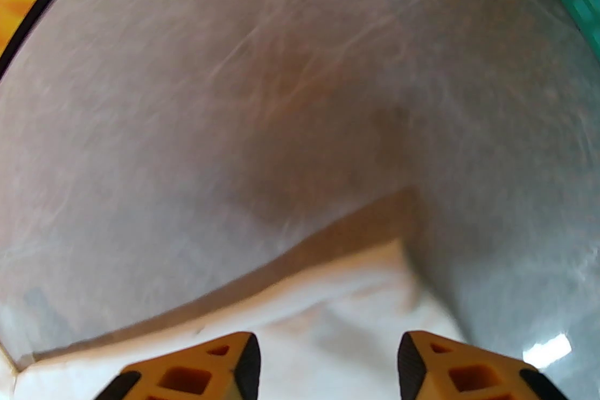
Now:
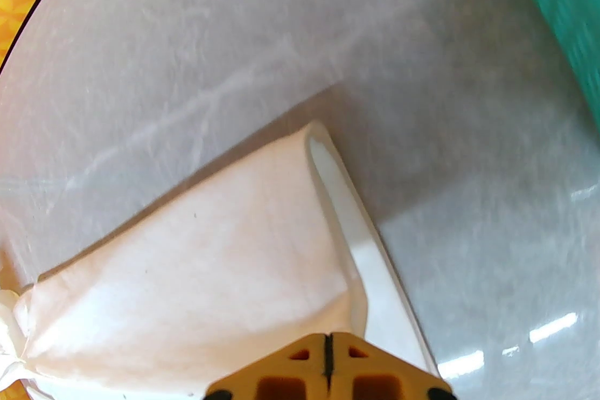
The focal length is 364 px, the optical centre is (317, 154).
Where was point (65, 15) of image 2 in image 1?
[30, 172]
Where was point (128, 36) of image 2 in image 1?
[173, 281]
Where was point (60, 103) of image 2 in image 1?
[65, 308]
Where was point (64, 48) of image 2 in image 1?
[45, 230]
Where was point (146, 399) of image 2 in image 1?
out of view
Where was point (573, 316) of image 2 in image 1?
out of view
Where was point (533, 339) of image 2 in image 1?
out of view
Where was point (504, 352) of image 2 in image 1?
out of view
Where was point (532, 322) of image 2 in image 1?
out of view
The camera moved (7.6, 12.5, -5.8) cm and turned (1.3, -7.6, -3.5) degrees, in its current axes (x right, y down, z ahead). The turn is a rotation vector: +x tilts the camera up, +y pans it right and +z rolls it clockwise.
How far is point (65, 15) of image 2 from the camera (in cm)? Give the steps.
In image 1: (30, 172)
Lens distortion: too large to triangulate
Depth by eye ~ 23.3 cm
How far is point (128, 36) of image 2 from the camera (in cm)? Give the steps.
In image 1: (173, 281)
Lens distortion: too large to triangulate
Depth by eye ~ 19.4 cm
